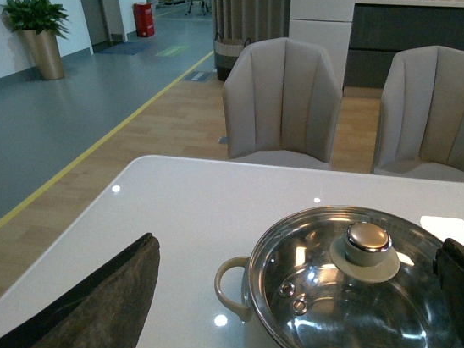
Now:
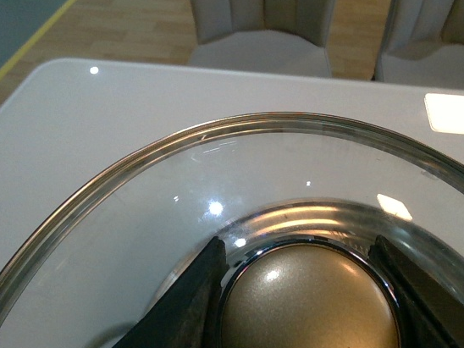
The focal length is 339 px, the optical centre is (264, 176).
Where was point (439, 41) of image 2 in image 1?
[418, 159]
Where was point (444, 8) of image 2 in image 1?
[418, 136]
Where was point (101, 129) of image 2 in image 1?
[181, 197]
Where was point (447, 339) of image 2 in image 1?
on the gripper
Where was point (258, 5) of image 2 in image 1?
[276, 132]
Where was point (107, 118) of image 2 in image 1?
[184, 191]
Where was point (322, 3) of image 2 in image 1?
[326, 131]
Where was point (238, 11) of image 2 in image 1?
[261, 135]
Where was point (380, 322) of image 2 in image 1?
moved
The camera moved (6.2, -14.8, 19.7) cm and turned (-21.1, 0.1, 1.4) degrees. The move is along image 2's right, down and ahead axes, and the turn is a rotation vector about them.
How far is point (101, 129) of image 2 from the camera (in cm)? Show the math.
Match in image 1: (181, 197)
Lens distortion: small
With the camera's turn undone = (181, 197) rotated by (21.1, -0.1, -1.4) degrees = (176, 71)
Shift in x = 176 - 101 = 75 px
Pixels from centre = 176 - 264 = -88 px
Depth = (focal length * move right - pixels from centre * move ahead) / shift = (339 * 6.2 - (-88) * 19.7) / 75 = (2101.8 - (-1733.6)) / 75 = 3835.4 / 75 = 51.1 cm
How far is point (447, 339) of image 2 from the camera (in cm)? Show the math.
Match in image 1: it moves with the camera, so can't triangulate
Depth by eye ≈ 6.3 cm
